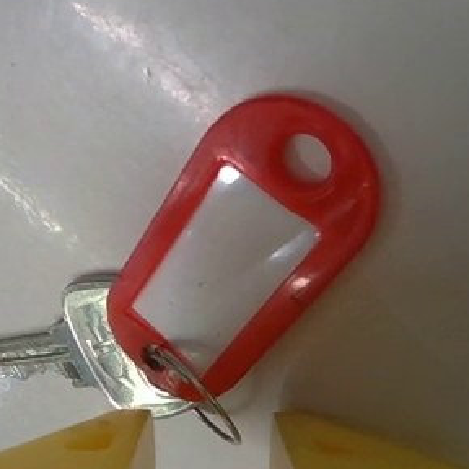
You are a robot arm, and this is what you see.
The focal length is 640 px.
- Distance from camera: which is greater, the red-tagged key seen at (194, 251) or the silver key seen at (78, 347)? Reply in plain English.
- Comparing the silver key seen at (78, 347) and the red-tagged key seen at (194, 251), the more distant object is the silver key.
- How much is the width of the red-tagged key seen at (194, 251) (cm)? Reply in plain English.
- The red-tagged key seen at (194, 251) measures 2.2 centimeters across.
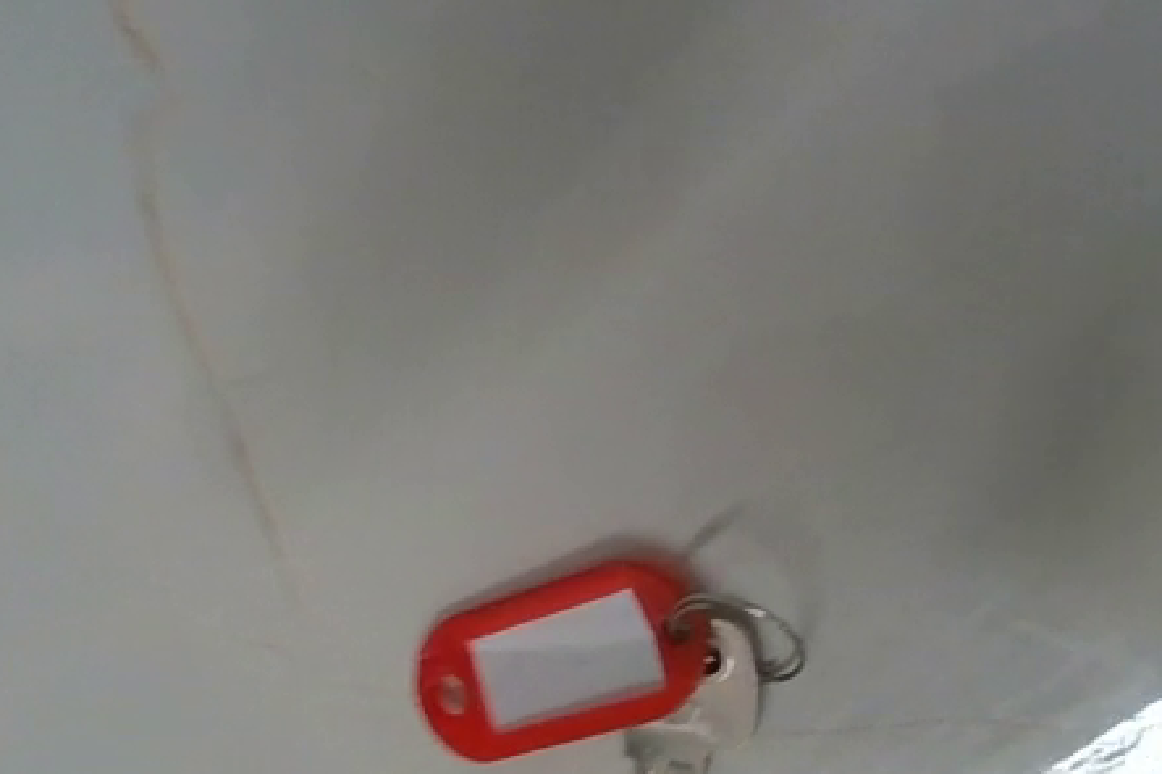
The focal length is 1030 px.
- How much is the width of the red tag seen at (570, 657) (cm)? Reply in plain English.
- The red tag seen at (570, 657) measures 2.2 centimeters across.
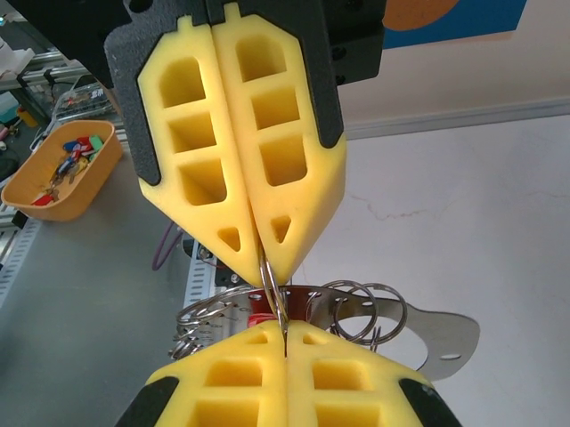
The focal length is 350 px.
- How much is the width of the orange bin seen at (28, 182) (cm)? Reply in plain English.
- The orange bin seen at (28, 182) measures 25.2 centimeters across.
